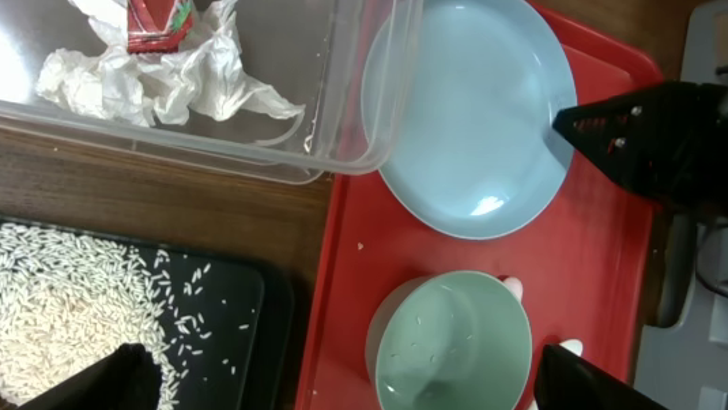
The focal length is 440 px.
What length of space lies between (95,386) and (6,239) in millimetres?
213

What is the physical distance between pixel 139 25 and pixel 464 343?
11.53 inches

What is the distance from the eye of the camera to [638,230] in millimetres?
404

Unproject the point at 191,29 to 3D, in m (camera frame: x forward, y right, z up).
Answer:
(0.212, -0.084, 0.085)

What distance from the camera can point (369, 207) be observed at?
1.018ft

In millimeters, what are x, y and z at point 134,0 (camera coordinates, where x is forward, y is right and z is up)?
(209, -111, 98)

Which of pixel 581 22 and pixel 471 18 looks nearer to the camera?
pixel 471 18

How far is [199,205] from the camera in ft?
0.88

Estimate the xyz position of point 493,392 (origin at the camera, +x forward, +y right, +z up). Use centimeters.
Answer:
(31.4, 9.2, -13.4)

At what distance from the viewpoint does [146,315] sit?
25.4 centimetres

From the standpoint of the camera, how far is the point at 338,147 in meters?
0.29

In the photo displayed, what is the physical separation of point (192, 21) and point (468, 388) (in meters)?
0.30

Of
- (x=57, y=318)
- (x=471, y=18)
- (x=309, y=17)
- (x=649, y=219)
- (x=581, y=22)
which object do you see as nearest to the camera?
(x=57, y=318)

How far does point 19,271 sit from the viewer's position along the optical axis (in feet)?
0.75

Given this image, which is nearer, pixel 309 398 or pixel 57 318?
pixel 57 318

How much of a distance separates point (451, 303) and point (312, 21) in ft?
0.72

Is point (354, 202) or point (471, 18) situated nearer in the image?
point (354, 202)

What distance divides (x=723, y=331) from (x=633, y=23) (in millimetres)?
279

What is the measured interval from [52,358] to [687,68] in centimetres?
56.3

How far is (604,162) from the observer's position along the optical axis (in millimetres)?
289

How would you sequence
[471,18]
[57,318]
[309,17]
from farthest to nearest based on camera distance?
[471,18] → [309,17] → [57,318]

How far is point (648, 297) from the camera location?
42.3cm

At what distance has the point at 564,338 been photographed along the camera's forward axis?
38.2 cm
